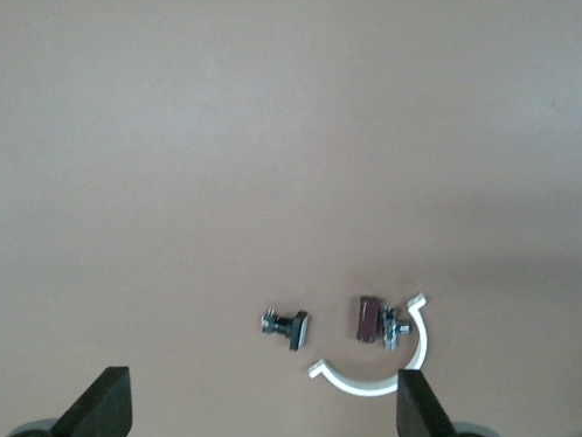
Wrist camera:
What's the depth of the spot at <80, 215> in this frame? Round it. 68 cm
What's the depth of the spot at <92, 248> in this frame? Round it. 69 cm
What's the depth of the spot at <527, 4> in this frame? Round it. 57 cm
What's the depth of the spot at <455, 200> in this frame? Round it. 62 cm
